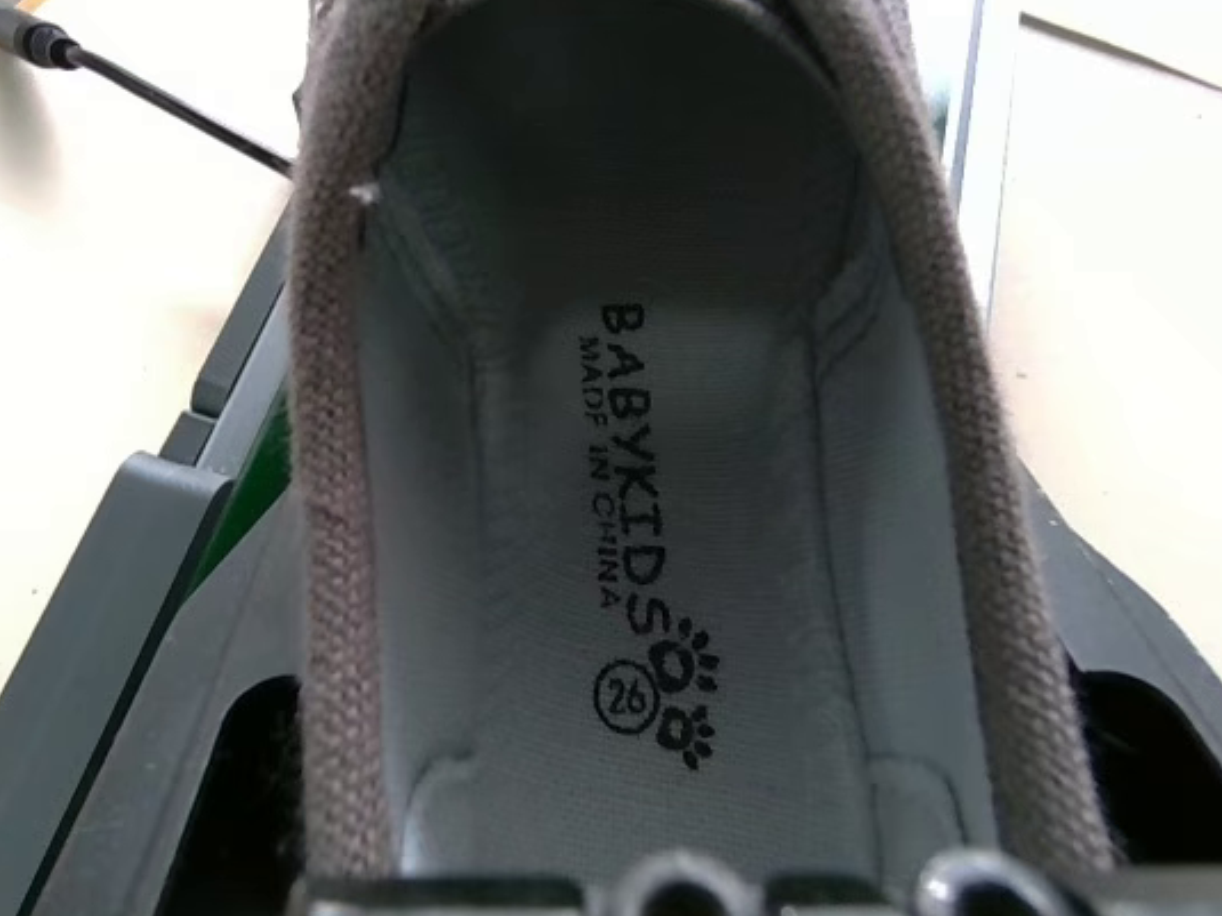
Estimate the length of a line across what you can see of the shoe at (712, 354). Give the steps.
Real size ~ 4.7 cm
Endpoints: (294, 370), (983, 345)
Apparent size = sqrt((983 - 294)**2 + (370 - 345)**2) = 689 px
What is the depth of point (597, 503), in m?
0.10
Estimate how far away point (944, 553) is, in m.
0.06
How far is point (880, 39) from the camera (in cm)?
6.0
